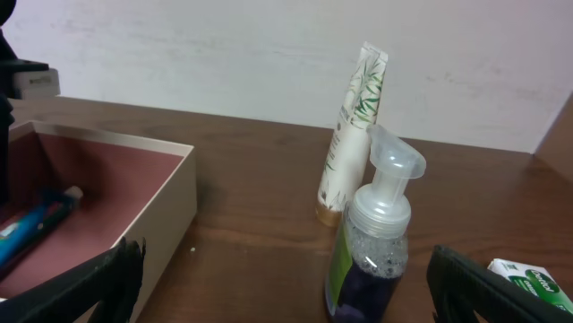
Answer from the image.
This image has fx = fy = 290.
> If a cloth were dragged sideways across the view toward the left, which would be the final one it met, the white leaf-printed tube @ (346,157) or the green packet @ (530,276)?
the white leaf-printed tube
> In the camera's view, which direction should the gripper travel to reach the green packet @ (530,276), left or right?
right
